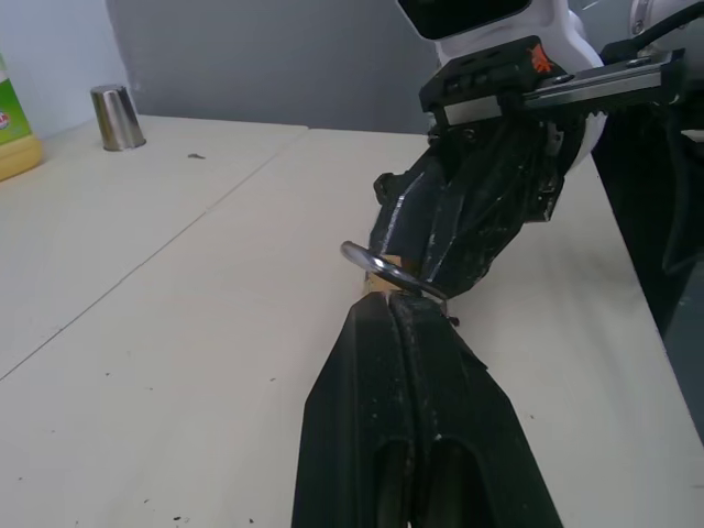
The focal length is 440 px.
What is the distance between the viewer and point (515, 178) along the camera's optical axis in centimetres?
12.9

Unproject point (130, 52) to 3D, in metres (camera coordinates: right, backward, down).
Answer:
(-0.380, -0.733, -0.375)

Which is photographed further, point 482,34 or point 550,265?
point 550,265

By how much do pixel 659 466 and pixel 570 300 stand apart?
12.0 centimetres

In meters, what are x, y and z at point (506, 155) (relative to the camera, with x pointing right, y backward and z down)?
(0.046, -0.132, -0.035)

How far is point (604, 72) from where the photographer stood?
0.402 ft

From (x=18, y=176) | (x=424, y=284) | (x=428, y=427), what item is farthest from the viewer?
(x=18, y=176)

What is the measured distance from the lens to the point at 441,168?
14.5cm

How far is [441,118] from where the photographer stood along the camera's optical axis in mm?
152

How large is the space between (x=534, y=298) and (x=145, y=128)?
2.023 ft

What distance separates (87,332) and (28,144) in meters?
0.40

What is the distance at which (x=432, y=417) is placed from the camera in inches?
2.38

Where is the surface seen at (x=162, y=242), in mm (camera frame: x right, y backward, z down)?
(-167, -382, -26)

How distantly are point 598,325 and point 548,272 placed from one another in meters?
0.06

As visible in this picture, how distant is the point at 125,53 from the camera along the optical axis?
2.419 feet

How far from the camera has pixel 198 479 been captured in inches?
7.86

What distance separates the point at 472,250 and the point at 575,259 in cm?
26.5

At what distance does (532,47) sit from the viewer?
13.5 cm

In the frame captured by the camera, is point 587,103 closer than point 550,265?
Yes

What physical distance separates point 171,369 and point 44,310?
0.12 metres

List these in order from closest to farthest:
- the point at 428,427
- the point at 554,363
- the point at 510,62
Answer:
the point at 428,427 → the point at 510,62 → the point at 554,363

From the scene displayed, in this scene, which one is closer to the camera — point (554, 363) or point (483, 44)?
point (483, 44)

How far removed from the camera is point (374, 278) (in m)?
0.10
